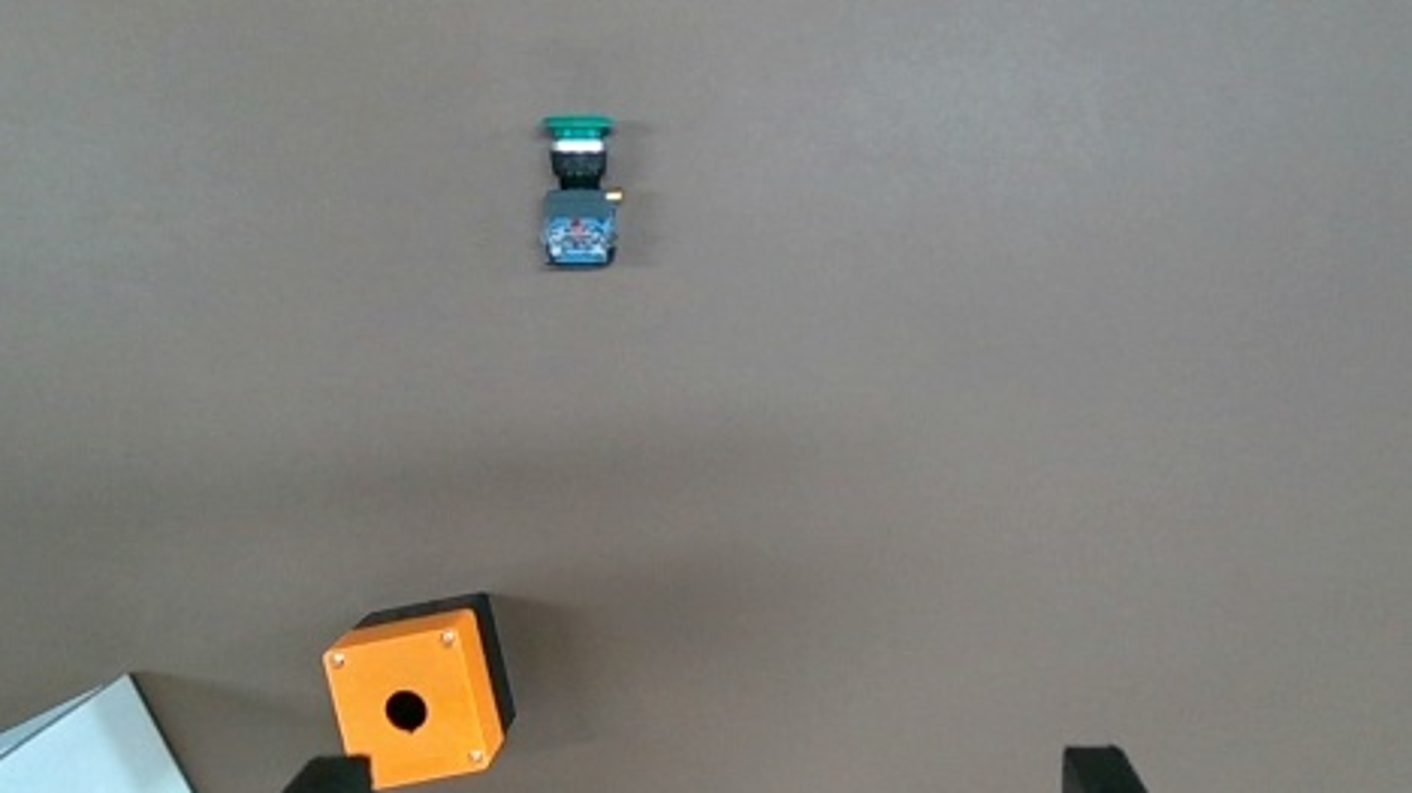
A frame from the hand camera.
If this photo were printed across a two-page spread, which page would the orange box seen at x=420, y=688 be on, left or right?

left

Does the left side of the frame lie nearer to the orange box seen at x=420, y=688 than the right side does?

yes

